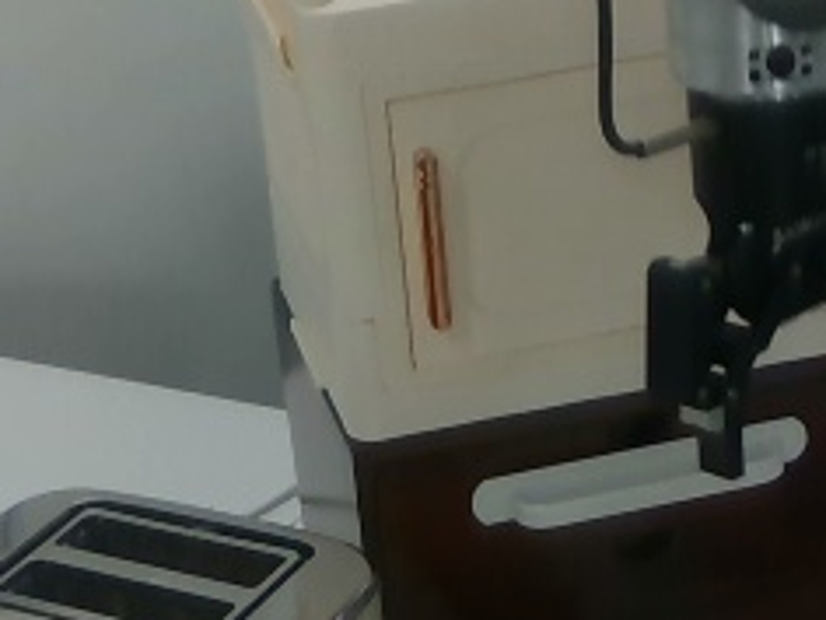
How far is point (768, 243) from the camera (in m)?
0.892
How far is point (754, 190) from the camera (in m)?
0.870
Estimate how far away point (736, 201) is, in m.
0.876
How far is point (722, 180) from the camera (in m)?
0.876
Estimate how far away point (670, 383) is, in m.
0.899
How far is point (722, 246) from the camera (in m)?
0.893
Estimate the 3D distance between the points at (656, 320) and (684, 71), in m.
0.101
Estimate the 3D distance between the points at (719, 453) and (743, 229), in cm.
9.8
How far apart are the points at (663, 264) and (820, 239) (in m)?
0.077
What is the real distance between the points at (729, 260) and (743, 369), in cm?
4.8
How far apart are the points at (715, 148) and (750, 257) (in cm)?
4.8
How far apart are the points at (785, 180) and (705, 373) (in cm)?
8.5
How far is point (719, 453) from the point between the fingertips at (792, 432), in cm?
5.6
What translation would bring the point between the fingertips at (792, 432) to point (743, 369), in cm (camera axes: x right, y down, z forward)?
-3.0, -2.3, -5.4
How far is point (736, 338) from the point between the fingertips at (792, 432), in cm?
7.5
